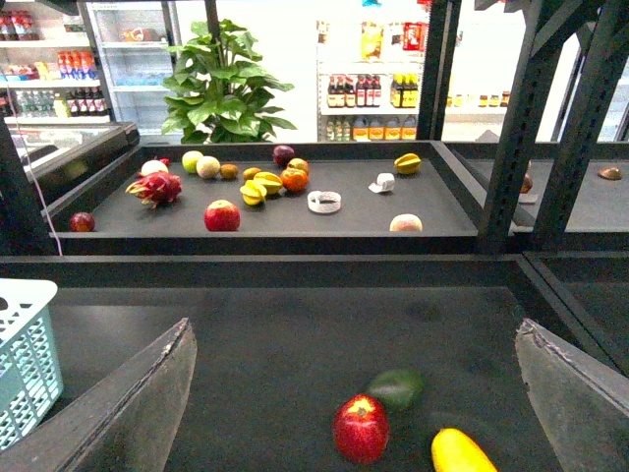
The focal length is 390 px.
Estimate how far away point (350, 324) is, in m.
0.757
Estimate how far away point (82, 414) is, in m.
0.069
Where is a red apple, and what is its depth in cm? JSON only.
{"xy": [361, 428], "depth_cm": 50.2}
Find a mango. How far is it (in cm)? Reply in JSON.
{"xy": [461, 453], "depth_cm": 48.9}
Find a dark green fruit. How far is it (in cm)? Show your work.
Location: (395, 388)
Edges: (381, 373), (416, 400)
Size in the image = √((416 − 381)² + (400 − 373)²) = 44 px
Real size ≈ 6.3 cm
Depth = focal length × real size ÷ size in the image = 390 × 6.3 ÷ 44 = 55.8 cm
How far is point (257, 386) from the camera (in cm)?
63.9
